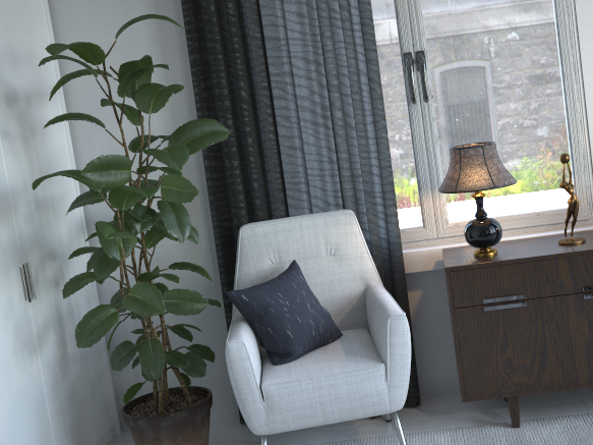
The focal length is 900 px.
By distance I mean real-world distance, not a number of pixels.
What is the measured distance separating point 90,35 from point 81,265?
902 mm

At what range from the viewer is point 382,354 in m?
2.88

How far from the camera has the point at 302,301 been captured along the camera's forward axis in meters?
3.08

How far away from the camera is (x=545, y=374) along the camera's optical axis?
306 cm

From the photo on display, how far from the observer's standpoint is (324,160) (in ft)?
11.1

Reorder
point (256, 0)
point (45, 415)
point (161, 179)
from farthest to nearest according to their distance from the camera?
1. point (256, 0)
2. point (45, 415)
3. point (161, 179)

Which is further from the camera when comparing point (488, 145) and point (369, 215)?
point (369, 215)

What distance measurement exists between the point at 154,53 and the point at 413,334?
151cm

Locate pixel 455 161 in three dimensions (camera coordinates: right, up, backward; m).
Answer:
(0.55, 0.21, -3.09)

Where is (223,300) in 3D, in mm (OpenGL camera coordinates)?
(-284, -307, -3595)

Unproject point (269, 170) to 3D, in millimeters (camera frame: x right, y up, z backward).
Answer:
(-103, 199, -3464)

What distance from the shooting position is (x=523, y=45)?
3.41 m

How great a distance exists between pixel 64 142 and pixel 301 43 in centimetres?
102

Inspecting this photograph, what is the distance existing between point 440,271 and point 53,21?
5.95 feet

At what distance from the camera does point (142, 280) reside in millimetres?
3131

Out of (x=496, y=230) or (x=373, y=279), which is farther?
(x=373, y=279)

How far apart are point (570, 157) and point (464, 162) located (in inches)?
15.2

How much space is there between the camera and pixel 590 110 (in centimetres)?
339

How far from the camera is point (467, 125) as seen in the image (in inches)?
137

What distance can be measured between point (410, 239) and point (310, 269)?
18.5 inches

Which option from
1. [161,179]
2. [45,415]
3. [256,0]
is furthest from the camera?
[256,0]

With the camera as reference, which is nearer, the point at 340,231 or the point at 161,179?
the point at 161,179

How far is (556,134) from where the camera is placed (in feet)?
11.3
